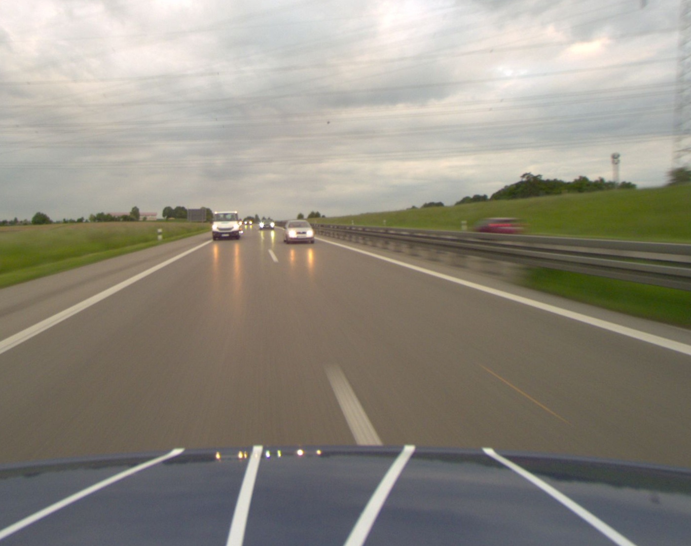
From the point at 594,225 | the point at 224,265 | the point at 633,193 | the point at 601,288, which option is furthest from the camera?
the point at 633,193

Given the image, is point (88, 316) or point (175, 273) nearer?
point (88, 316)

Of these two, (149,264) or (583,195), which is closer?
(149,264)

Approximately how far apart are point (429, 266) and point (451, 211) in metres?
55.9

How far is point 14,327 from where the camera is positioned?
21.3ft

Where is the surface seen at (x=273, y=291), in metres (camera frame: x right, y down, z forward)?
(-1.69, 0.40, 9.95)

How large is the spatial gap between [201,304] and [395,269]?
23.1 feet

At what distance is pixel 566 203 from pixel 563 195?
5.11 metres

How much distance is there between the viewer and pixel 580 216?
4161 cm

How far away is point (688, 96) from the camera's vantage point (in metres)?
61.4

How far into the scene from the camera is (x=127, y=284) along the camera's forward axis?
10.8 m

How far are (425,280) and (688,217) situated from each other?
89.4ft

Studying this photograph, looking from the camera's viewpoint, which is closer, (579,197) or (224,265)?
(224,265)

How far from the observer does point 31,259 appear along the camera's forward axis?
15.3m

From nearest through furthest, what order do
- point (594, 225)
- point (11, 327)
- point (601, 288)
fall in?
point (11, 327), point (601, 288), point (594, 225)

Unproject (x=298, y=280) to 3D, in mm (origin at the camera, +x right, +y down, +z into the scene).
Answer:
(-1311, 198, 11489)

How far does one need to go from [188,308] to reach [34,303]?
140 inches

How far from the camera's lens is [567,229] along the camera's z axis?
37.2 m

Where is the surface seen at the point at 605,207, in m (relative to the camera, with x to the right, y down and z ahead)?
(20.52, -5.62, 41.39)

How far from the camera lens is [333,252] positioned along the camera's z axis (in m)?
19.8

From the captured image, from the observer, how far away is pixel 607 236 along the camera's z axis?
30.5m

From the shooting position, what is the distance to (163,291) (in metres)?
9.88

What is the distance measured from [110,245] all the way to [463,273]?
1961 centimetres
